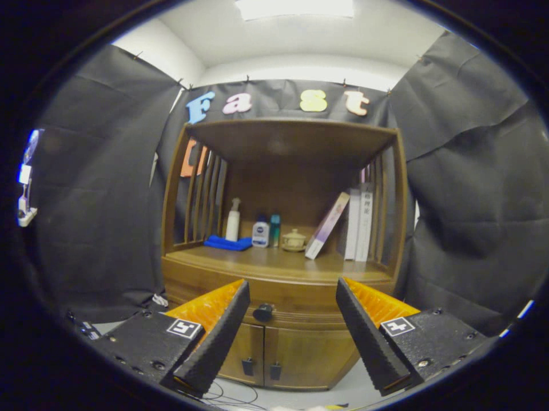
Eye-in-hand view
**Question:** How far does the brown wooden cabinet at [288, 342] lie from the point of view of this shot in cm? Just the number.
**Answer:** 30.1

**Question:** How far from the camera would you say the spot at [167, 153] is in cm? Just the number.
**Answer:** 111.7

**Question:** How far is the lidded ceramic jar at [293, 240] from me, looking through this camera in cm? Just the number.
**Answer:** 60.3

**Question:** Which would the camera see as farther away: the countertop at [276, 262] or the blue cloth at [228, 243]?
**Answer:** blue cloth

**Question:** The white spray bottle at [232, 220] — depth in cm? Just the number.
**Answer:** 67.3

**Question:** Report the depth difference of the spot at [231, 78] with respect to the spot at [147, 177]. In cm, please. Just the number.
**Answer:** 19.4

**Question:** Range to the spot at [442, 154] in cm? Just the number.
**Answer:** 55.4

